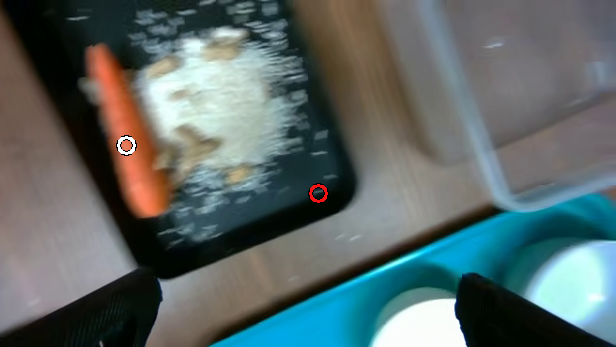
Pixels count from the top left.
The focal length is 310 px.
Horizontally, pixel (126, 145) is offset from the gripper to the left.
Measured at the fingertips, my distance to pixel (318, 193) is 0.176 m.
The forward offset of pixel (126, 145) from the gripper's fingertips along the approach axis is 0.150 m.
